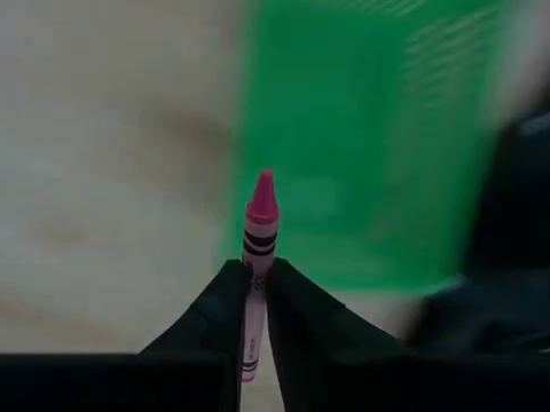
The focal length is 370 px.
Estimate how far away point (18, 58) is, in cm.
18.4
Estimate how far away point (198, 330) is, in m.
0.064
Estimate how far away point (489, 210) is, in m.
0.216
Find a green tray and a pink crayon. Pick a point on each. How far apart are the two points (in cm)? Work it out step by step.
Green tray: pixel (363, 119), depth ≈ 21.0 cm
Pink crayon: pixel (261, 210), depth ≈ 9.6 cm
Gap across the image ≈ 8.7 cm
Depth gap = 21.0 − 9.6 = 11.4 cm
Straight-line distance = √(gap across the image² + depth gap²) = √(8.7² + 11.4²) = 14.3 cm
